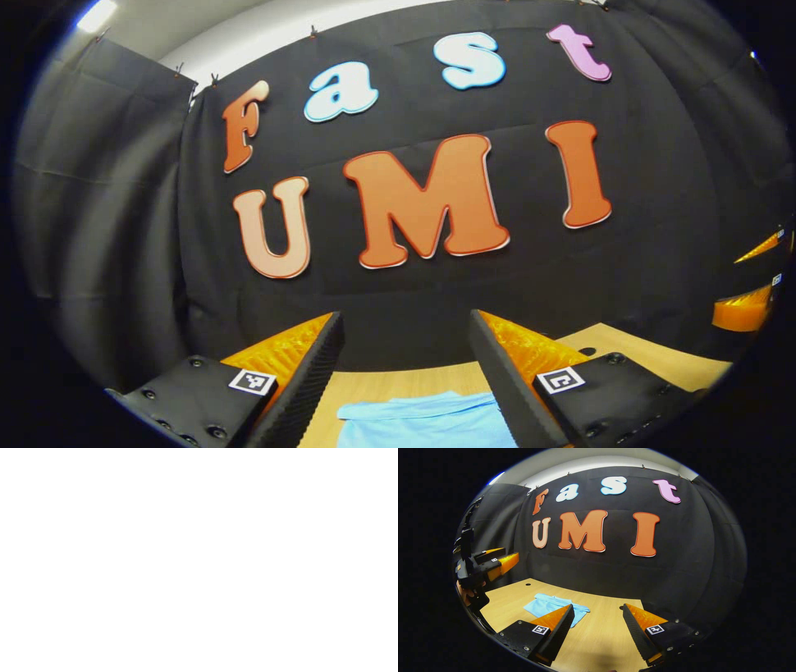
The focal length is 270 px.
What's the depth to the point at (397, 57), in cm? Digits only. 68
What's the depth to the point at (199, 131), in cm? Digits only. 86
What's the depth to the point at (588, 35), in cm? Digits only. 52
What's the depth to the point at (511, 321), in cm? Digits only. 62
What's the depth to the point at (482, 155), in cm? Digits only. 62
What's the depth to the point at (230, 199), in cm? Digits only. 81
